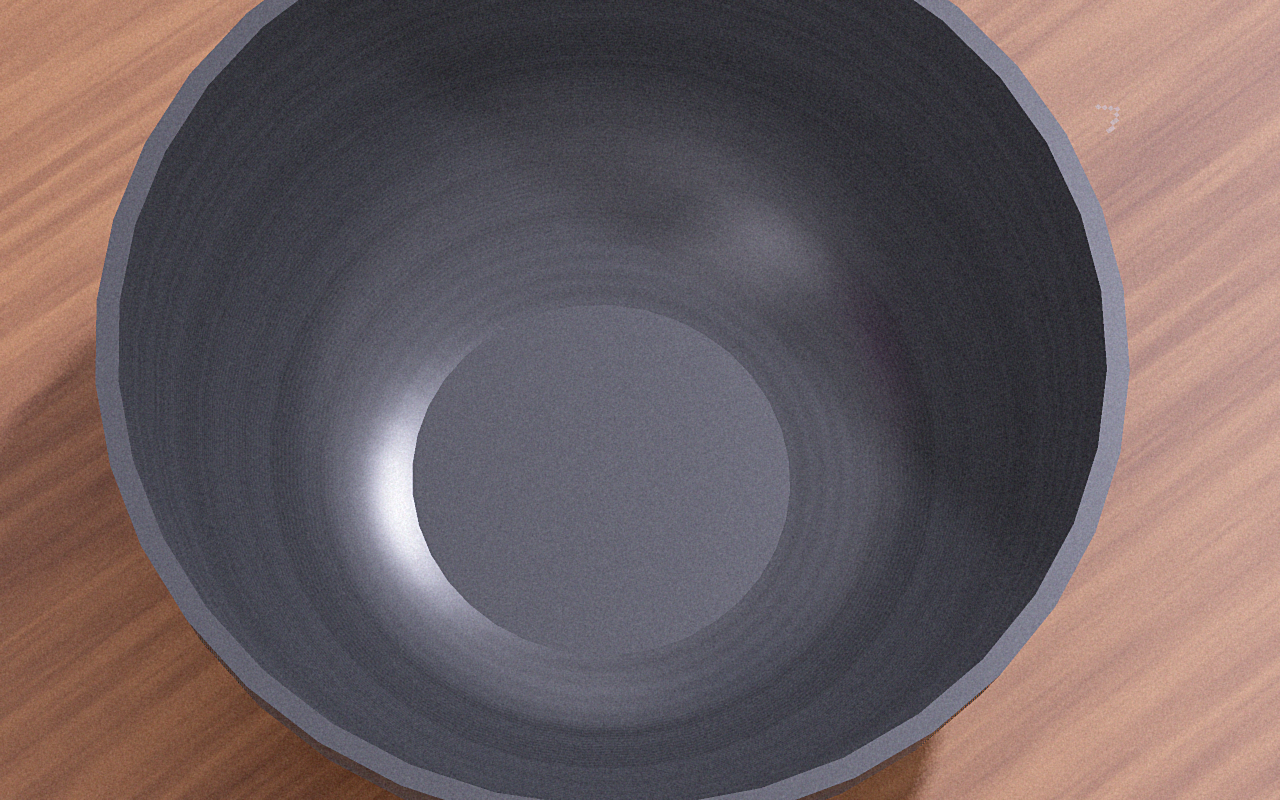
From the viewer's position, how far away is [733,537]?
2.241 feet

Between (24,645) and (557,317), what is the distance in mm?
88

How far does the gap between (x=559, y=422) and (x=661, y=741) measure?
5.2 centimetres

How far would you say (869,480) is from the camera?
2.247 feet

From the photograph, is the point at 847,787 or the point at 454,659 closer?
the point at 847,787

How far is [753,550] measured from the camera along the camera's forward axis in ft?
2.239

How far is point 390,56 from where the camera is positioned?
0.679m

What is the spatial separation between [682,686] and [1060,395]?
0.066 metres

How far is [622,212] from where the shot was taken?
27.48 inches

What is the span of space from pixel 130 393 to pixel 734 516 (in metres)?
0.092

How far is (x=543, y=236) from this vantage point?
0.698m

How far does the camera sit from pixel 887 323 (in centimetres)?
68.8

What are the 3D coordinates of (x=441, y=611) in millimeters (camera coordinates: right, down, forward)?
(-27, 29, 676)

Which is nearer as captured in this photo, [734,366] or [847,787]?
[847,787]

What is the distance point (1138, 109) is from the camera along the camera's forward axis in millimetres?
717

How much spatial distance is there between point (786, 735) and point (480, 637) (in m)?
0.047

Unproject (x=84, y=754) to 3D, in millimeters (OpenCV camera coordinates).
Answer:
(-76, 49, 671)

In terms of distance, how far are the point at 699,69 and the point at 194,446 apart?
9.1cm

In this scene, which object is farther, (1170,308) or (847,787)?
(1170,308)

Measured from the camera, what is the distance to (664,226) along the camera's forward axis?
2.290ft

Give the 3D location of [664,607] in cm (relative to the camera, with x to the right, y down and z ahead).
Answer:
(0.3, 2.9, 67.9)
